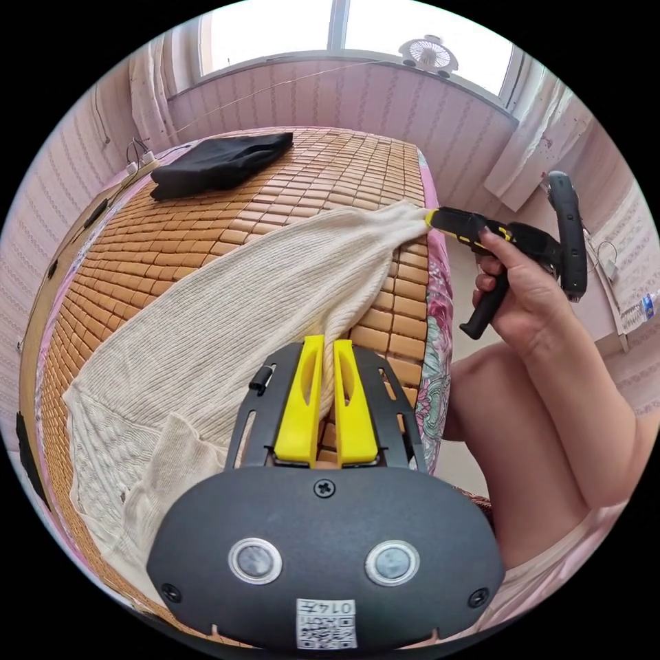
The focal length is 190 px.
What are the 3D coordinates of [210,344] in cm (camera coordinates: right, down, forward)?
(-12.9, 0.8, 17.9)

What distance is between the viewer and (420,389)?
186mm

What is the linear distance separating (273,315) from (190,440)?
153 millimetres

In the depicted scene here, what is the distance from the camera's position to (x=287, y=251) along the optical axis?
22.4 centimetres

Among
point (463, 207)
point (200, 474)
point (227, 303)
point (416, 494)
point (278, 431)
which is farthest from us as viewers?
point (463, 207)

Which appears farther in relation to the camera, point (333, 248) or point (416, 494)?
point (333, 248)

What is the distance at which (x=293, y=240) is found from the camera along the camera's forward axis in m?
0.231

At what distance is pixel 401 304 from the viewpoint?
0.216 m

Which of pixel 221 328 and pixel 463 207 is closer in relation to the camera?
pixel 221 328

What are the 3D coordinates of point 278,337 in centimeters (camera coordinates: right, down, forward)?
(-5.3, 0.0, 18.4)

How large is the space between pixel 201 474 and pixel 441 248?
1.397 ft

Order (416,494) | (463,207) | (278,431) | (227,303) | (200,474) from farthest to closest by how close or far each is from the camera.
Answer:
(463,207), (227,303), (200,474), (278,431), (416,494)

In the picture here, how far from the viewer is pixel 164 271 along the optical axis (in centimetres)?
21.7

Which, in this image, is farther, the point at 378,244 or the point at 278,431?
the point at 378,244

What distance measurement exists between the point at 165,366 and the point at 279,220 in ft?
0.810

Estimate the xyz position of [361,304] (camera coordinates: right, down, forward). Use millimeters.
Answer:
(29, -34, 198)

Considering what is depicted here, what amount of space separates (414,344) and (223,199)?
40.8cm

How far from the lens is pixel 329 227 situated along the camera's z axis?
9.52 inches

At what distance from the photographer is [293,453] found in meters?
0.061

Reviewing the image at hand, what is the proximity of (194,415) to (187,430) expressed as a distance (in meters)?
0.018

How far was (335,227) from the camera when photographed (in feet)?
0.797

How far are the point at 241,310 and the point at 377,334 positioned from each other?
148mm

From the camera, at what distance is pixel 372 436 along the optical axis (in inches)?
2.65
